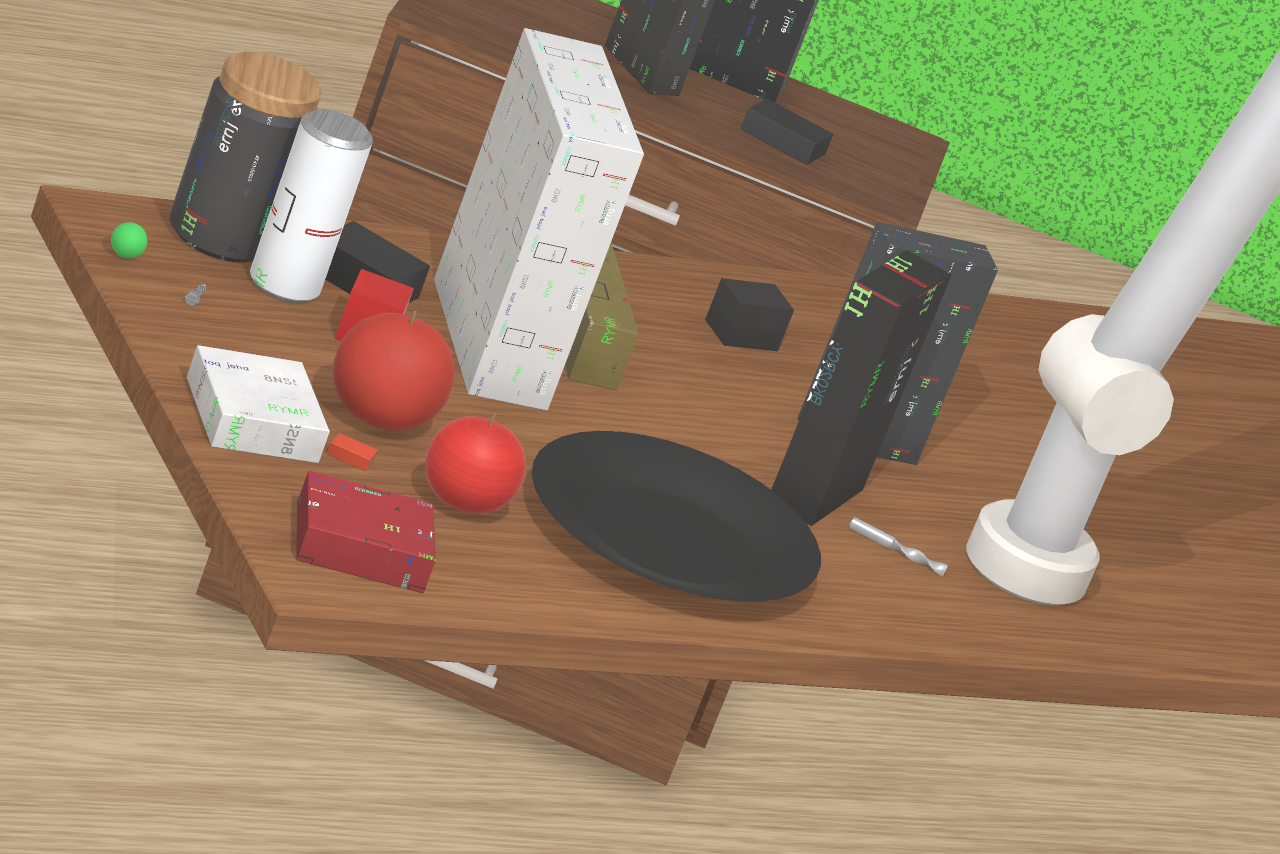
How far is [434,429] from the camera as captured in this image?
3443mm

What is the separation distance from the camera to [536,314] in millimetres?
3481

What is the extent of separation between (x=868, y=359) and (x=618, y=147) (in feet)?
0.75

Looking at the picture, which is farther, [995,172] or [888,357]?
[995,172]

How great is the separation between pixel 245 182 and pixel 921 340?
1.624 ft

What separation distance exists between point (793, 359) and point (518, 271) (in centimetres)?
34.5

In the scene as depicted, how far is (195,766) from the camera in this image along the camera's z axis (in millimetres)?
4664

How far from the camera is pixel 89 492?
504.2 centimetres

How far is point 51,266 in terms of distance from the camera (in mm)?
5443

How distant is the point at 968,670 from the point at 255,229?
0.61 meters

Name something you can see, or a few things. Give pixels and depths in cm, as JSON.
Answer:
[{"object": "block", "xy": [749, 314], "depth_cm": 370.7}]

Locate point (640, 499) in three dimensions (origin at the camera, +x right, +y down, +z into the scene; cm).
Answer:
(0.0, 5.1, 344.6)

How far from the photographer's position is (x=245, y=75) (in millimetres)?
3513

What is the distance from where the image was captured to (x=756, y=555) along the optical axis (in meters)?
3.43

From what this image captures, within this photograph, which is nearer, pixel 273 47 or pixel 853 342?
pixel 853 342

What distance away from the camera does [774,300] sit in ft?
12.22

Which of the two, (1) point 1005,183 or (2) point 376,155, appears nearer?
(2) point 376,155

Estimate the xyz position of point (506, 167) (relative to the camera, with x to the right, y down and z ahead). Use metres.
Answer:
(-0.095, -0.185, 3.525)
